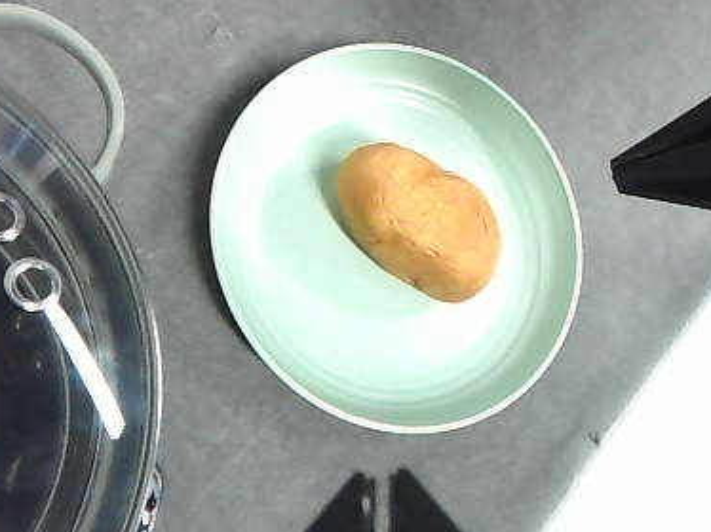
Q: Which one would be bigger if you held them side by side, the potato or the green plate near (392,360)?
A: the green plate
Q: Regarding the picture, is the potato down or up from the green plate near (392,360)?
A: up
